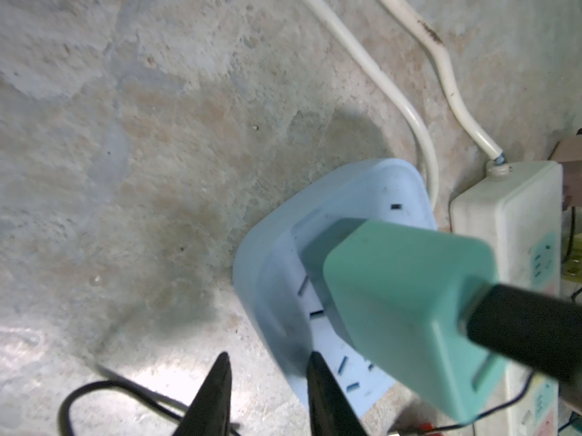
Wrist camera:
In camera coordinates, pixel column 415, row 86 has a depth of 15.1 centimetres.
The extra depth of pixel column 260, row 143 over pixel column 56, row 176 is 3.3 centimetres.
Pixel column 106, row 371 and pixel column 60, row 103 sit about 9.1 centimetres from each other.
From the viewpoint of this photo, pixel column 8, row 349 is 7.1 centimetres away.
